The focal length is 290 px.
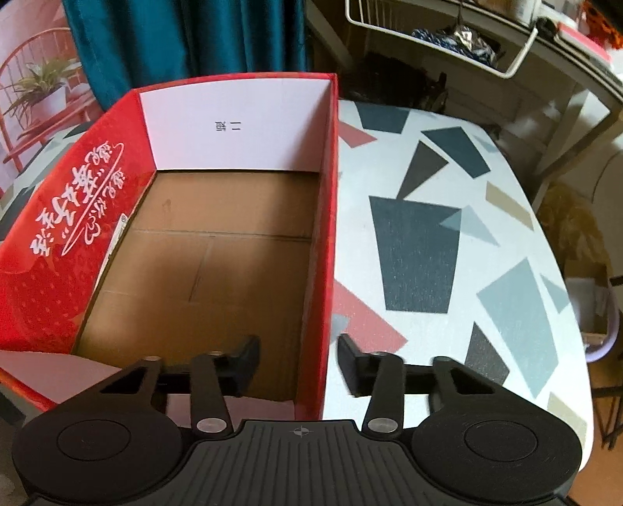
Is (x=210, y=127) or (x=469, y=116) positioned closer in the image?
(x=210, y=127)

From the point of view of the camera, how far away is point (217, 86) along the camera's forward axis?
24.3 centimetres

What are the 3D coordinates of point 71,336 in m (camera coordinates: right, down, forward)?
(-0.202, 0.057, 0.197)

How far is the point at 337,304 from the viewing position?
0.244 meters

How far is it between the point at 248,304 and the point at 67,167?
7.98 inches

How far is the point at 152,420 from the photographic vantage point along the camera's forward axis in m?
0.054

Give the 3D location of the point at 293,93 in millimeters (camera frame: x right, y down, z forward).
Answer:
(-4, -177, 248)

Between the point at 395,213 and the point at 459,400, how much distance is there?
0.267m

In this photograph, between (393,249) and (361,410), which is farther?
(393,249)

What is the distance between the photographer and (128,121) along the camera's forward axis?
0.244m

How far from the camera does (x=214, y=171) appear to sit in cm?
33.0

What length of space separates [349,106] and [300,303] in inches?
15.32

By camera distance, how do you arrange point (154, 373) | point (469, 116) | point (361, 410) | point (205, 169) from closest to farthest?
point (154, 373), point (361, 410), point (205, 169), point (469, 116)

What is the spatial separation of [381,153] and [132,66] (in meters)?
0.514

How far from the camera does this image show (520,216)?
1.012 feet

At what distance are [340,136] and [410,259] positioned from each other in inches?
8.75

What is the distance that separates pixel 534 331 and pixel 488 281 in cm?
7.8

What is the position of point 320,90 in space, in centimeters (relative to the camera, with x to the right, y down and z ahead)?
(2.3, -17.8, 24.3)

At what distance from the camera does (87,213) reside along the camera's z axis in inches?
8.35

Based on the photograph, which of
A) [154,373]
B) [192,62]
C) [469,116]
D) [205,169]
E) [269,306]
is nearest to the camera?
[154,373]

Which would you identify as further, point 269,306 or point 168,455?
point 269,306

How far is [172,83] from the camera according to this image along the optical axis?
0.784ft

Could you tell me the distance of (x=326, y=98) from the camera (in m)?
0.249
